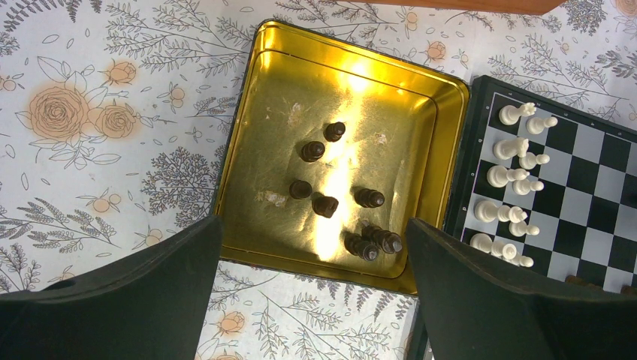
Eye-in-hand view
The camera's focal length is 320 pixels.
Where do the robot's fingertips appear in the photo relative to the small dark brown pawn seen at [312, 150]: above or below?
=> Below.
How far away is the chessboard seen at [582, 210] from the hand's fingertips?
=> 299 mm.
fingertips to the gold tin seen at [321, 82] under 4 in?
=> No.
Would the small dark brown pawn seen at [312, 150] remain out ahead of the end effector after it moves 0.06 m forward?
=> Yes.
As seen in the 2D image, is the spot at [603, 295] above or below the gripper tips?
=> Below.
